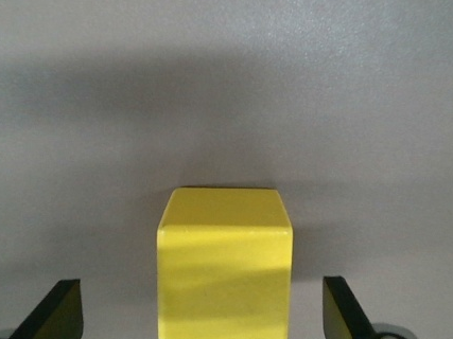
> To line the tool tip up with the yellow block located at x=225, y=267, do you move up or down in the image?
Up.
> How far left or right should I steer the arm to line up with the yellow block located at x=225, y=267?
Right by 0.9 centimeters.
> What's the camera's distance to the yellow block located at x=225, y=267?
About 15.1 centimeters.
